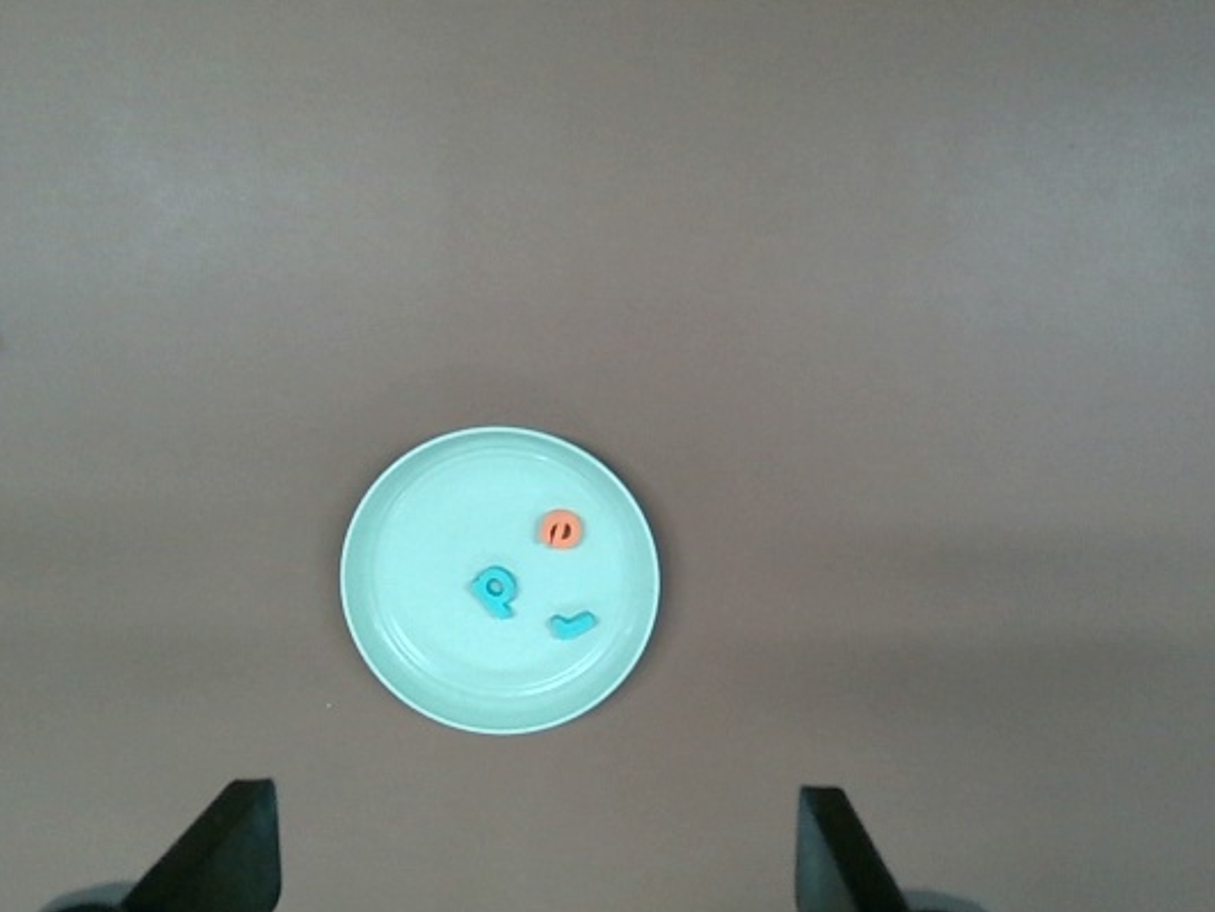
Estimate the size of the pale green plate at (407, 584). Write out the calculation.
Physical size ≈ 20.0 cm
Edge pixels: (341, 581), (661, 581)
Apparent size = 661 - 341 = 320 px
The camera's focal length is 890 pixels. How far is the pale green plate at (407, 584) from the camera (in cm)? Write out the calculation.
Distance from the camera = focal length × physical size / apparent size = 890 × 20.0 / 320 = 55.6 cm
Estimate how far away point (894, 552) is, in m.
0.568
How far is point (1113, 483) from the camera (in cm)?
55.9
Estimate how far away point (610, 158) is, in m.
0.530
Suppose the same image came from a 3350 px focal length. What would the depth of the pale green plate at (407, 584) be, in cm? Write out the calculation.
Distance from the camera = focal length × physical size / apparent size = 3350 × 20.0 / 320 = 209.4 cm
